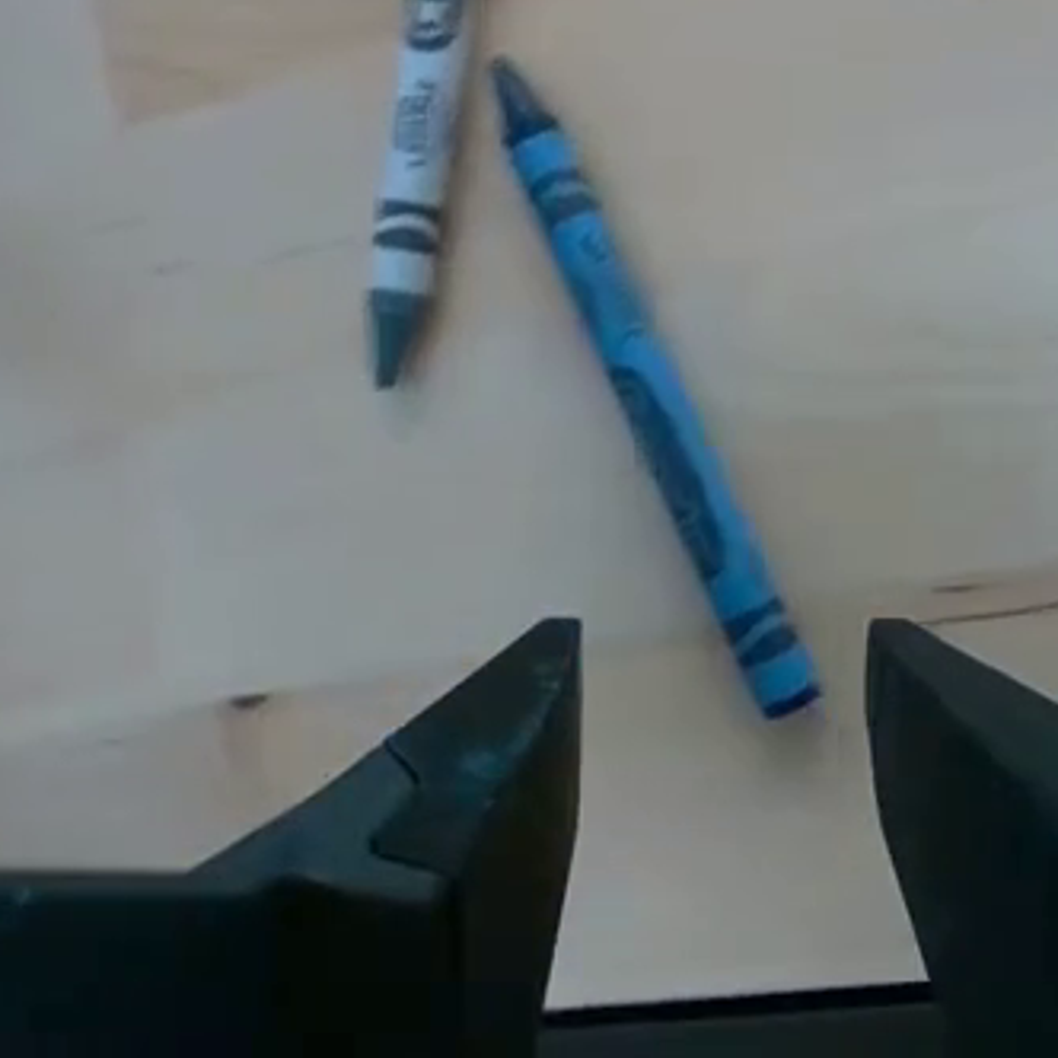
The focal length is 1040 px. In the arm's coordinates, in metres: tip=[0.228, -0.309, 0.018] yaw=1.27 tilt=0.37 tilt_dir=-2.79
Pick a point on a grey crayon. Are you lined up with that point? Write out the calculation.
Grey crayon: pixel (412, 148)
Going straight down, the gripper lands at: (759, 636)
Gap right in the image ≈ -0.047 m
Gap up in the image ≈ 0.064 m
Image right, in the arm's axes = (cos(yaw), sin(yaw)) = (cos(1.27), sin(1.27)) = (0.296, 0.955)
Image up, in the arm's axes = (-sin(yaw), cos(yaw)) = (-0.955, 0.296)
Move = gap right × image right + gap up × image up = -0.047 × (0.296, 0.955) + 0.064 × (-0.955, 0.296) = (-0.075, -0.026) m
New position = tip + move = (0.228, -0.309) + (-0.075, -0.026) = (0.153, -0.335) m
Length of the move = √((-0.075)² + (-0.026)²) = 0.079 m
Lined up (within 0.02 m)? 0.079 ≥ 0.02, so no
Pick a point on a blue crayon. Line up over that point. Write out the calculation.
Blue crayon: pixel (651, 390)
Going straight down, the gripper lands at: (759, 636)
Gap right in the image ≈ -0.014 m
Gap up in the image ≈ 0.031 m
Image right, in the arm's axes = (cos(yaw), sin(yaw)) = (cos(1.27), sin(1.27)) = (0.296, 0.955)
Image up, in the arm's axes = (-sin(yaw), cos(yaw)) = (-0.955, 0.296)
Move = gap right × image right + gap up × image up = -0.014 × (0.296, 0.955) + 0.031 × (-0.955, 0.296) = (-0.034, -0.004) m
New position = tip + move = (0.228, -0.309) + (-0.034, -0.004) = (0.194, -0.313) m
Length of the move = √((-0.034)² + (-0.004)²) = 0.034 m
Already lined up (within 0.02 m)? 0.034 ≥ 0.02, so no
